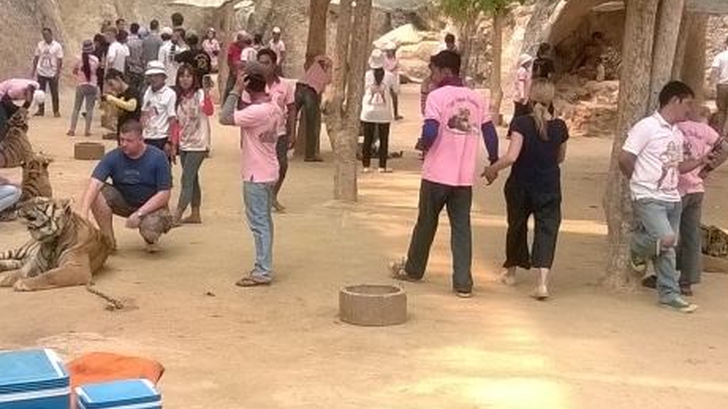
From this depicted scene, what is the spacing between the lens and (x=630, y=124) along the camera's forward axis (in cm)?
912

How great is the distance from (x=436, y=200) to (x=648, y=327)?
169 cm

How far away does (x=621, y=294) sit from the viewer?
9.21 m

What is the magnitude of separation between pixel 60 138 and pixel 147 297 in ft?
32.1

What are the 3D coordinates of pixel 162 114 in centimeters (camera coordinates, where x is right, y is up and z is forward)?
(-193, 85, 1100)

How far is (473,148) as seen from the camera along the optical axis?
8.47 metres

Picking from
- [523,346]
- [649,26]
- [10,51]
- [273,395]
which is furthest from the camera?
[10,51]

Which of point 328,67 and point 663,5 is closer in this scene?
point 663,5

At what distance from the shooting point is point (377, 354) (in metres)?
7.21

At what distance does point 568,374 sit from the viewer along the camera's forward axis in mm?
6931

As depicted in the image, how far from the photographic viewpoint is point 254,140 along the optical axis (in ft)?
28.4

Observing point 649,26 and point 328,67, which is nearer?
point 649,26

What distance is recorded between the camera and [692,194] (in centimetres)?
900

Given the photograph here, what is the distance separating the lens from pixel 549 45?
1927cm

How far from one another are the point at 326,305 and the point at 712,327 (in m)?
2.64

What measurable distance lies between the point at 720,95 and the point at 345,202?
771cm

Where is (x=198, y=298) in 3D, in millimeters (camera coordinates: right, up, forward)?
(-1205, -685, 8446)

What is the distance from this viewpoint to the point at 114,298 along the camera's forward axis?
26.9 ft

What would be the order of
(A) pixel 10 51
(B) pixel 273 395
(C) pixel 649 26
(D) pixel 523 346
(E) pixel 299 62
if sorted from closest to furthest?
(B) pixel 273 395, (D) pixel 523 346, (C) pixel 649 26, (A) pixel 10 51, (E) pixel 299 62

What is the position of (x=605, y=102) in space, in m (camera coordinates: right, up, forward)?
(4.02, 1.73, 20.15)

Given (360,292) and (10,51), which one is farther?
(10,51)

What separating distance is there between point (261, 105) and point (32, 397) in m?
5.07

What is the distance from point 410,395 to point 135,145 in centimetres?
396
